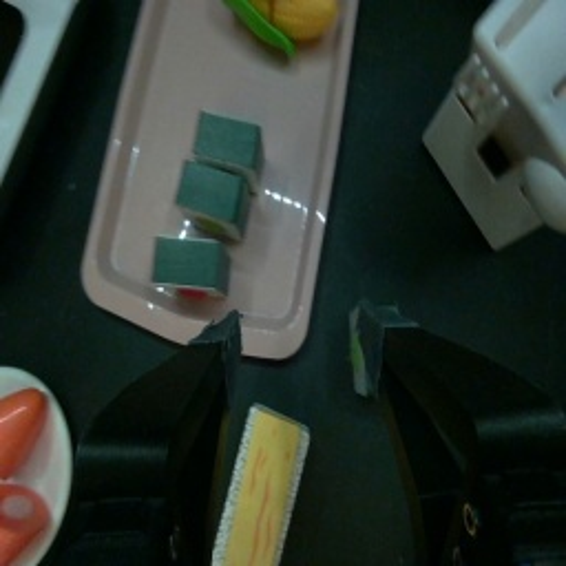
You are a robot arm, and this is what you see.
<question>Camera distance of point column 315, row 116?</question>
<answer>24.1 centimetres from the camera.</answer>
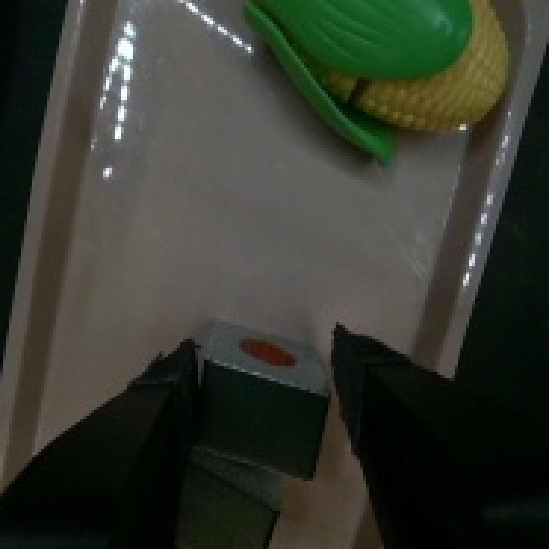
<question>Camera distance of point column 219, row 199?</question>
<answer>16.1 centimetres from the camera.</answer>
